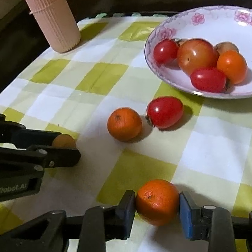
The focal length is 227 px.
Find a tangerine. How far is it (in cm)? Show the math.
Position in the image: (157, 201)
Edges: (157, 179), (157, 226)
Span in pixels = 226 - 179 = 47 px
True span ≈ 3.1 cm
Distance from the camera = focal length · true span / span in pixels = 227 · 3.1 / 47 = 15.0 cm
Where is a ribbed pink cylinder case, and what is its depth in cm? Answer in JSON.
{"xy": [46, 2], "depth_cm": 26.4}
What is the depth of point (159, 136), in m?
0.221
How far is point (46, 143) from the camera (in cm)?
20.3
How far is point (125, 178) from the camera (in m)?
0.203
